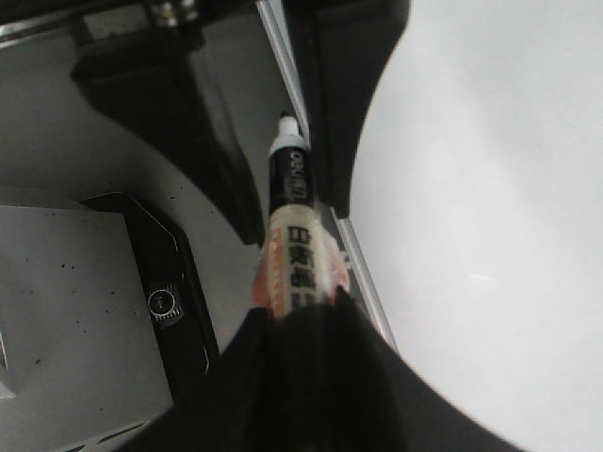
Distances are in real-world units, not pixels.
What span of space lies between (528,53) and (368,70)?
23.1 centimetres

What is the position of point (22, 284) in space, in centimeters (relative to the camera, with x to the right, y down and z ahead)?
(-32.3, 7.9, 53.2)

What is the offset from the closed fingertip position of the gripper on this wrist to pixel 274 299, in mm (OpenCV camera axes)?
(-8, -10, 1)

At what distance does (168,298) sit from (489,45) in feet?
2.237

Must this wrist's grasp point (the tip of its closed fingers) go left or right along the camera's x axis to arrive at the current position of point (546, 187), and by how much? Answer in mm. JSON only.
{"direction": "right", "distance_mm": 153}

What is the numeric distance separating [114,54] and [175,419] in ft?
0.242

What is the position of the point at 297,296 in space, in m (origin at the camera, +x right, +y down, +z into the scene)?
(-0.002, 0.020, 0.118)

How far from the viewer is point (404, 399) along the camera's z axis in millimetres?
73

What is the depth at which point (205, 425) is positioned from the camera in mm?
67

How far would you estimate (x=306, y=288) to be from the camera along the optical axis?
0.120 m

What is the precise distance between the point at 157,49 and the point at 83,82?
19 mm

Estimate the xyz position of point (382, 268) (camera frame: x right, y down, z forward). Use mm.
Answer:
(67, 45, 395)

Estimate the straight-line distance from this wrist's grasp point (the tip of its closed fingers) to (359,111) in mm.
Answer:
61

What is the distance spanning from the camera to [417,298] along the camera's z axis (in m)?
0.369

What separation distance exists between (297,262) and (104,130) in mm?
1004

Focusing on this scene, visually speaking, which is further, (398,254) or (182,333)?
(182,333)

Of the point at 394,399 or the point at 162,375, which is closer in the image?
the point at 394,399

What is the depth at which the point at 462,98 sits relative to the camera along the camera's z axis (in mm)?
322

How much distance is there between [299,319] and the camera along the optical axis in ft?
0.340

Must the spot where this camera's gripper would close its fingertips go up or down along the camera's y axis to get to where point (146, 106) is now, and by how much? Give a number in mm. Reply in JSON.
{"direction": "up", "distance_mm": 58}

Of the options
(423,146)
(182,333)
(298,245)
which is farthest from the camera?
(182,333)

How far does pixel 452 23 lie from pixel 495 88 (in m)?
0.057

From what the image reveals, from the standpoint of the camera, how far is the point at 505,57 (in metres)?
0.302

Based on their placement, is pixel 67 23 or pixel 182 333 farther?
pixel 182 333

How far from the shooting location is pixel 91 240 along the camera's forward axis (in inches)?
27.35

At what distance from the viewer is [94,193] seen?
0.979 metres

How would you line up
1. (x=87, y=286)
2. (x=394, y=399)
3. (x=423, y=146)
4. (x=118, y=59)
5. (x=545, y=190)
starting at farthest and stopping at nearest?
(x=87, y=286) > (x=423, y=146) > (x=545, y=190) > (x=118, y=59) > (x=394, y=399)
